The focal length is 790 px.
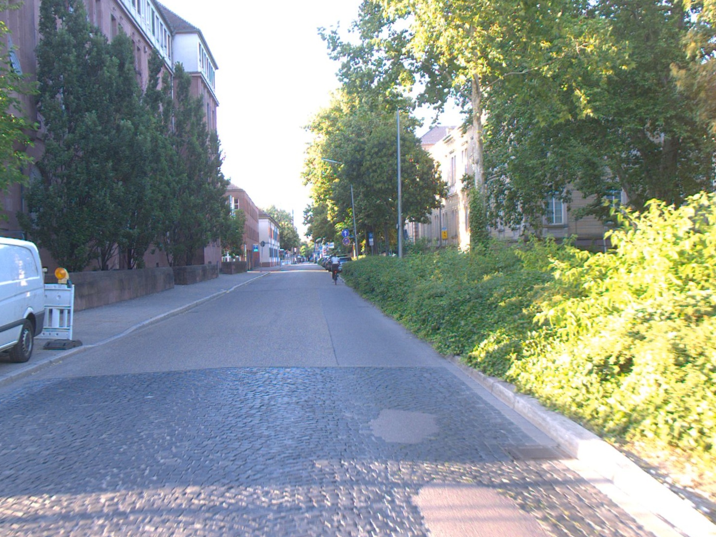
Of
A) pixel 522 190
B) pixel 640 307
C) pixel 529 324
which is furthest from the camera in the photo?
pixel 522 190

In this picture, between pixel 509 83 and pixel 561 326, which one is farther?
pixel 509 83

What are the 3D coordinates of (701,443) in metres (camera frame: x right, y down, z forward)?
(2.41, 1.17, 5.71)

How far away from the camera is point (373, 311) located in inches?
1005

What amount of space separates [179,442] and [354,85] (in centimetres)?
1695

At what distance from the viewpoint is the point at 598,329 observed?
29.2 ft

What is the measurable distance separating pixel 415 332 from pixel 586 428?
8.64 m

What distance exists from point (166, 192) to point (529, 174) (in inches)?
791

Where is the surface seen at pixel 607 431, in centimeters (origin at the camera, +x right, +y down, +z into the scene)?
(209, 130, 676)

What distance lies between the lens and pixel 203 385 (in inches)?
417

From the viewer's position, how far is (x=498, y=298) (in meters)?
12.7

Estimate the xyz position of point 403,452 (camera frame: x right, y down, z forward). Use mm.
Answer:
(389, 1497, 6790)

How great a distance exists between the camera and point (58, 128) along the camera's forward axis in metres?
25.2

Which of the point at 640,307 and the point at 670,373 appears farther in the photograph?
the point at 640,307

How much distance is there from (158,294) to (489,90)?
1883 cm

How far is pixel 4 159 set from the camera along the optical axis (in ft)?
43.0

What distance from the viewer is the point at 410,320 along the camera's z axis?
56.3ft

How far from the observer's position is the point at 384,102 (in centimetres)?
2453

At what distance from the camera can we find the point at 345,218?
7324cm

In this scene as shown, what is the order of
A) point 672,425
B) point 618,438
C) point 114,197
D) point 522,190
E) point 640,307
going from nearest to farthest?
point 672,425
point 618,438
point 640,307
point 114,197
point 522,190

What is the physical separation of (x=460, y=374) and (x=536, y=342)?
62.7 inches

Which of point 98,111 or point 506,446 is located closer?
point 506,446

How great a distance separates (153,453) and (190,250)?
42472 millimetres
